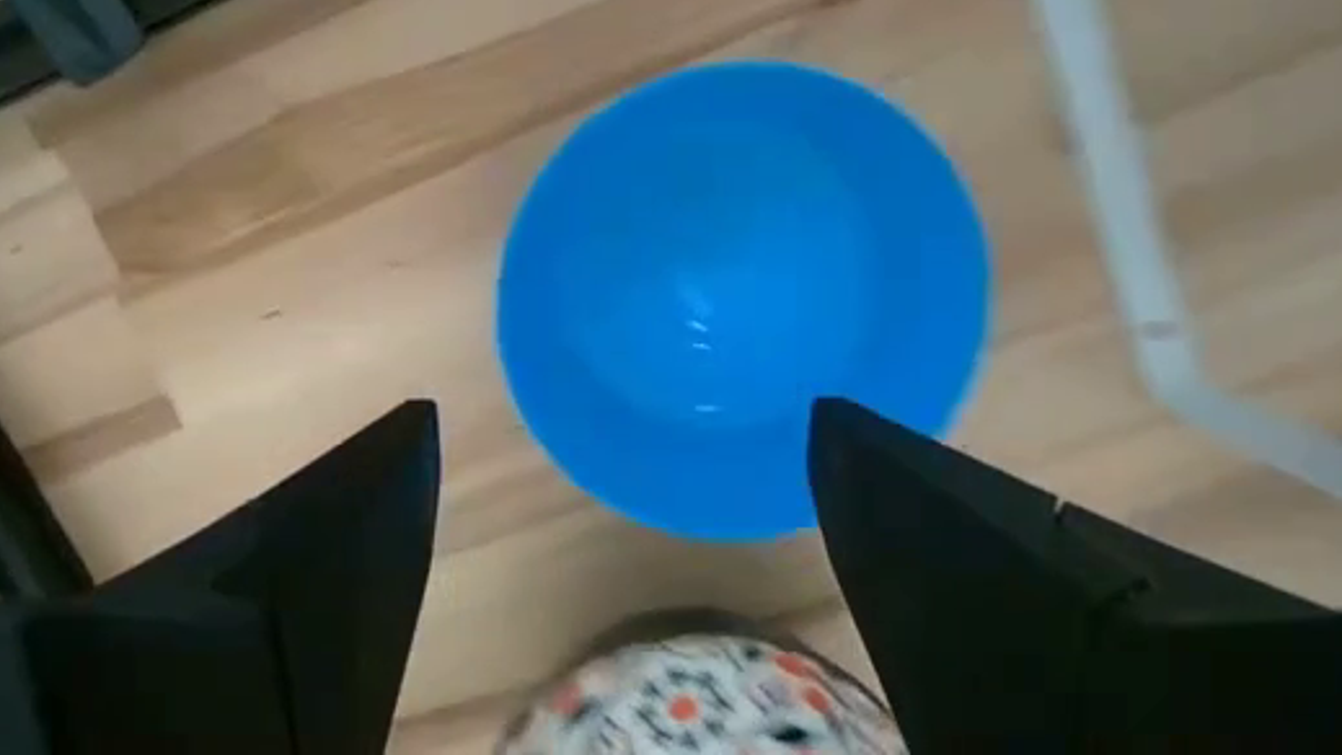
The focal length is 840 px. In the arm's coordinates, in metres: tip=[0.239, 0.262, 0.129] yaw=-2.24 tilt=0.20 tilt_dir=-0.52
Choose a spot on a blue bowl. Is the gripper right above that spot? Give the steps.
Blue bowl: at (745, 267)
Where the gripper would land: (607, 299)
Error right in the image ≈ 0.040 m
Error up in the image ≈ 0.007 m
Image right, in the arm's axes = (cos(yaw), sin(yaw)) = (cos(-2.24), sin(-2.24)) = (-0.620, -0.784)
Image up, in the arm's axes = (-sin(yaw), cos(yaw)) = (0.784, -0.620)
Move = error right · image right + error up · image up = 0.040 · (-0.620, -0.784) + 0.007 · (0.784, -0.620) = (-0.019, -0.036) m
Goal = tip + move = (0.239, 0.262) + (-0.019, -0.036) = (0.220, 0.226) m
Length of the move = √((-0.019)² + (-0.036)²) = 0.041 m
Lined up (within 0.02 m)? 0.041 ≥ 0.02, so no
